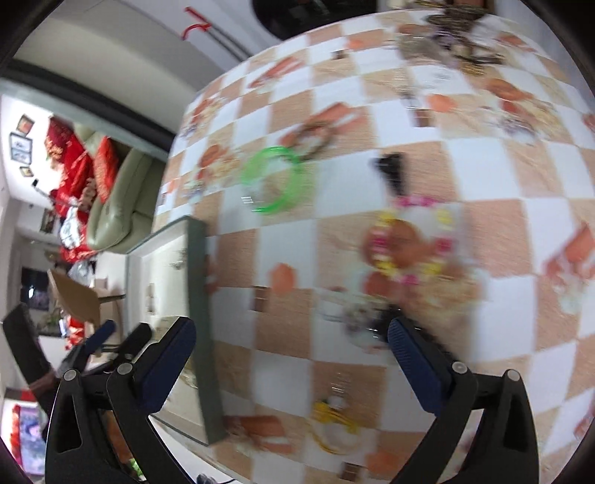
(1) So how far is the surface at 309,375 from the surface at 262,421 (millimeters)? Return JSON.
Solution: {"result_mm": 87}
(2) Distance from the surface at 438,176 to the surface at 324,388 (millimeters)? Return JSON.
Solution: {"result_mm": 208}
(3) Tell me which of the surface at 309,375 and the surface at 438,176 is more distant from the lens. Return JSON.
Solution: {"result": "surface at 309,375"}
